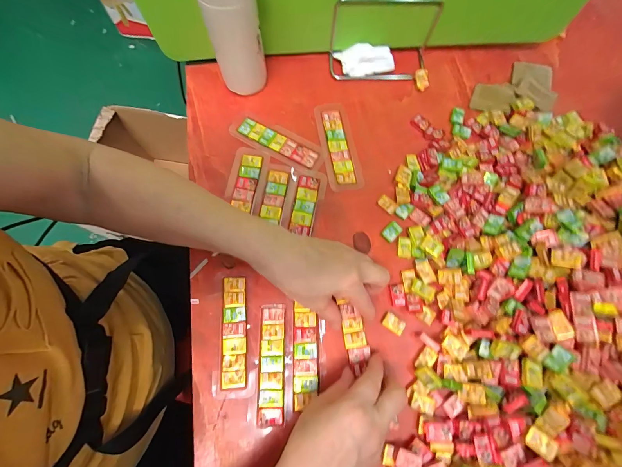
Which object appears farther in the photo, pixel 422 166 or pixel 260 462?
pixel 422 166

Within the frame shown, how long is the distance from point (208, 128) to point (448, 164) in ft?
1.116

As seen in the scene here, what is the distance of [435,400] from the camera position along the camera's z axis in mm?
320

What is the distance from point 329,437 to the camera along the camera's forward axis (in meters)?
0.239

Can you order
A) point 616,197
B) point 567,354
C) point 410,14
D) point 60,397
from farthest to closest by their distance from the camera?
point 410,14 > point 616,197 > point 567,354 > point 60,397

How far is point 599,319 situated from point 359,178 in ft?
0.965

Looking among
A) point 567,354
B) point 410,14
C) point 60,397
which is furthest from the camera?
point 410,14

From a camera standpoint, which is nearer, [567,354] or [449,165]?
[567,354]

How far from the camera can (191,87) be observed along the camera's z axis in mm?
432

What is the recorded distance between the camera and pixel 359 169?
15.94 inches

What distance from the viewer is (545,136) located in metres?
0.403

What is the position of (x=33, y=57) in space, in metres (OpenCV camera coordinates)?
(-1.416, -0.898, 1.478)

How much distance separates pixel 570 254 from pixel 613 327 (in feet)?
0.262

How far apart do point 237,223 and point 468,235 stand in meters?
0.276

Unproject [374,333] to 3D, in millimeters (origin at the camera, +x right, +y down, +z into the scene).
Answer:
(76, 120, 350)

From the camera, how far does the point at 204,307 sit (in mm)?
348

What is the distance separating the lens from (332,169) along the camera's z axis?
39.7 centimetres

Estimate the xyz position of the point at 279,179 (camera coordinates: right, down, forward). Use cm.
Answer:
(-4.2, -7.3, 38.8)

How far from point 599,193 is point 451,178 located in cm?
16.7

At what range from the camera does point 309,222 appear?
1.227ft

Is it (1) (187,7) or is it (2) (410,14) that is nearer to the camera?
(1) (187,7)

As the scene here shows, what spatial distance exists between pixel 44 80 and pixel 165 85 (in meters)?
0.715

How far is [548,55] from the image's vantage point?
485mm
